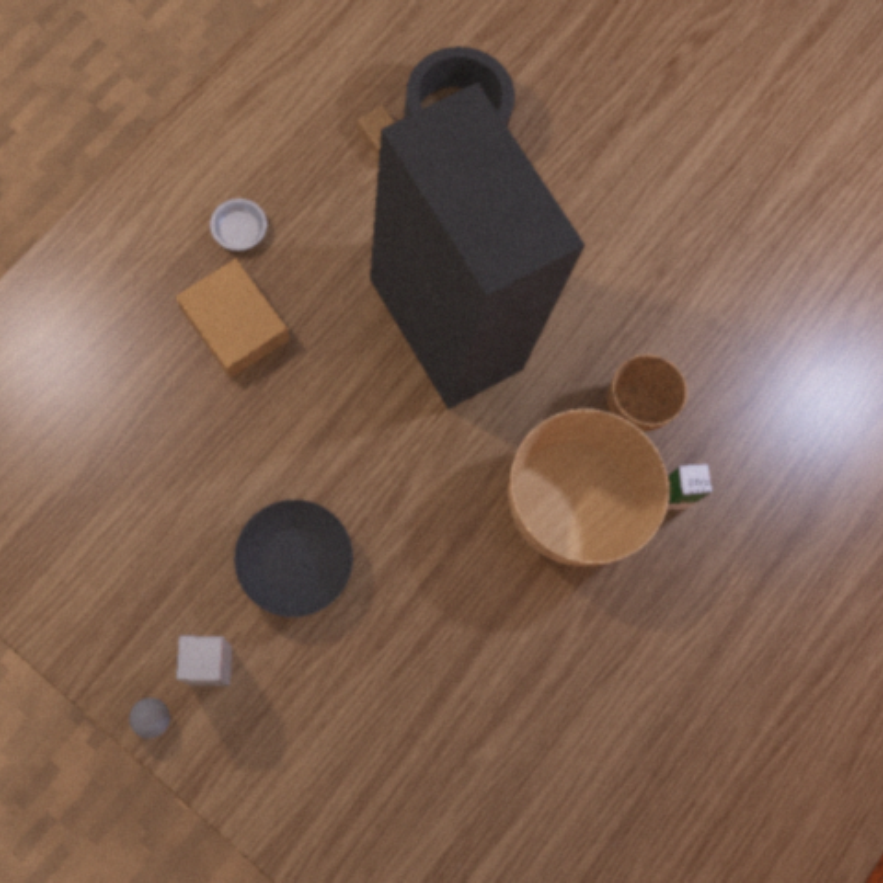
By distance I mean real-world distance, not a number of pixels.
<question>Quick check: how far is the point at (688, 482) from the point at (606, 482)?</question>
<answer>Approx. 3 inches</answer>
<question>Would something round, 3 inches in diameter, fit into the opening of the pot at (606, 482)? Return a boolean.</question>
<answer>True</answer>
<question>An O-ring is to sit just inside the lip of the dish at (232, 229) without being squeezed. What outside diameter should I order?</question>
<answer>Approx. 2 inches</answer>
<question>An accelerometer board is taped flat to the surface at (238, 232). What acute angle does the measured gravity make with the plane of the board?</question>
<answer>Approx. 90 degrees</answer>
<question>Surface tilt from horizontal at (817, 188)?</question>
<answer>Approx. 0 degrees</answer>
